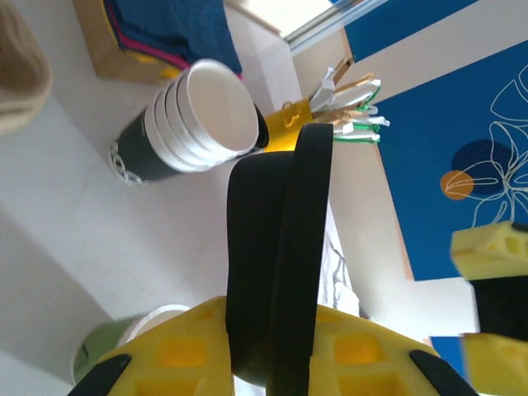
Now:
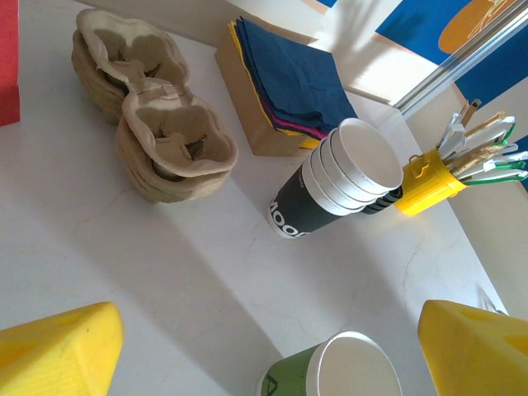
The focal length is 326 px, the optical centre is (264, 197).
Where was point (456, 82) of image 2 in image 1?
[345, 27]
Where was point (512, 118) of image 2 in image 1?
[379, 82]
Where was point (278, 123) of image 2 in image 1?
[126, 43]
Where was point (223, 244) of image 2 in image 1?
[39, 192]
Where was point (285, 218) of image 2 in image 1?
[126, 165]
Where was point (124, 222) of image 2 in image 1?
out of view
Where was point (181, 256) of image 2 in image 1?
out of view
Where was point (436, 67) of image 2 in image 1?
[331, 5]
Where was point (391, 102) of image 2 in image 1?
[282, 33]
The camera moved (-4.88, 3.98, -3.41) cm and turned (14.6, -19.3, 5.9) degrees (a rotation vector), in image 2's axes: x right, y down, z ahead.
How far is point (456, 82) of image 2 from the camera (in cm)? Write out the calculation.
Same point in image 1: (345, 27)
Lens distortion: small
With the camera's turn undone = (345, 27) rotated by (-14.6, 19.3, -5.9) degrees = (446, 94)
Disparity in y = 94 − 82 = 12 px
Pixels from centre = 94 − 197 = -103 px
Depth = (focal length × move down − pixels from centre × move ahead) / disparity = (326 × 3.98 − (-103) × (-3.41)) / 12 = (1297.48 − 351.23) / 12 = 946.25 / 12 = 78.9 cm
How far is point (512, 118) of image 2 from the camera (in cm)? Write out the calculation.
Same point in image 1: (379, 82)
Lens distortion: small
With the camera's turn undone = (379, 82) rotated by (-14.6, 19.3, -5.9) degrees = (501, 139)
Disparity in y = 139 − 118 = 21 px
Pixels from centre = 139 − 197 = -58 px
Depth = (focal length × move down − pixels from centre × move ahead) / disparity = (326 × 3.98 − (-58) × (-3.41)) / 21 = (1297.48 − 197.78) / 21 = 1099.7 / 21 = 52.4 cm
